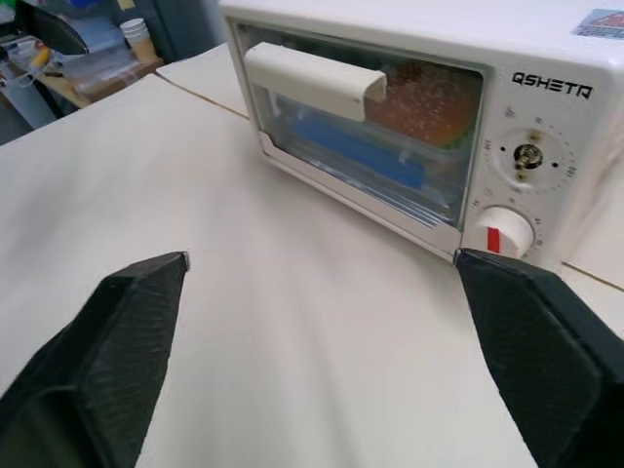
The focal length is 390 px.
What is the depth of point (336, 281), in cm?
33.2
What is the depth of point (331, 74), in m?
0.24
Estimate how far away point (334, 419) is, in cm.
25.4
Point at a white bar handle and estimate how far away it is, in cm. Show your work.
Pixel: (334, 87)
Endpoints: (307, 104), (319, 57)
Apparent size = √((319 − 307)² + (104 − 57)²) = 49 px
Real size ≈ 3.1 cm
Distance = focal length × real size / apparent size = 390 × 3.1 / 49 = 24.7 cm
